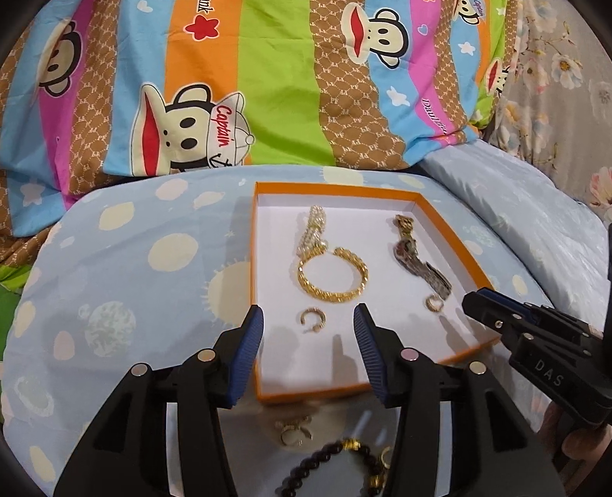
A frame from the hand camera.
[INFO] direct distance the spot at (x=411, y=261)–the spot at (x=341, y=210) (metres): 0.10
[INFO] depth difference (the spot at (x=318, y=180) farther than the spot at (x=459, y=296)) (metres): 0.12
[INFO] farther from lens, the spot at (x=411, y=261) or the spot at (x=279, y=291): spot at (x=411, y=261)
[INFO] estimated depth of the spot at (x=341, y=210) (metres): 0.27
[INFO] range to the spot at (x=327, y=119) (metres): 0.40
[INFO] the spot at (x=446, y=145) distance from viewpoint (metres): 0.47
